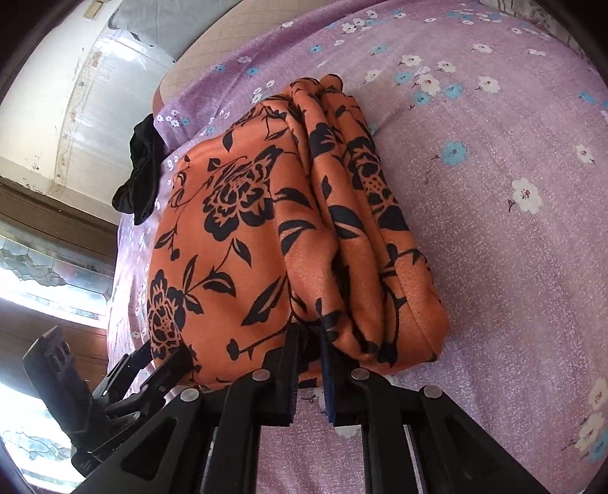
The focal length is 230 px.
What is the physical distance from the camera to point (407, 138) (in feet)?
0.471

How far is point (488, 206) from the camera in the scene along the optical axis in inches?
3.92

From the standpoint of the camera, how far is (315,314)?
9.9 cm

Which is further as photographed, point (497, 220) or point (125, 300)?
point (125, 300)

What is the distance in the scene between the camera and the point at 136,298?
1.288 feet

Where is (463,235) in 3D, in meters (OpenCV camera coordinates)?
(0.085, -0.018, 0.106)

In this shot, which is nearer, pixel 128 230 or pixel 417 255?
pixel 417 255

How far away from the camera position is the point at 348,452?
0.103m

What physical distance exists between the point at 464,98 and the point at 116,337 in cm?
84.0

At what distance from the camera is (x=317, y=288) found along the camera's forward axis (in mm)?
93

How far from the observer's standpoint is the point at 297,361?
0.090m

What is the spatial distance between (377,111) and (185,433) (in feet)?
0.787

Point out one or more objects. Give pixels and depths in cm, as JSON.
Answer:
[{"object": "stacked folds", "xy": [342, 212], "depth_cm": 10.2}]

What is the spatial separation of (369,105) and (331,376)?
219 millimetres

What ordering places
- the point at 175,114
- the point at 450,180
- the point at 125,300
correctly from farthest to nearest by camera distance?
the point at 125,300 → the point at 175,114 → the point at 450,180

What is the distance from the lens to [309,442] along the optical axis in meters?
0.118

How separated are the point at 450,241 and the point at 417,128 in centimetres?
9.6

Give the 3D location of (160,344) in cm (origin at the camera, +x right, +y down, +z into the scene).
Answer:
(-12.1, 6.3, 15.7)
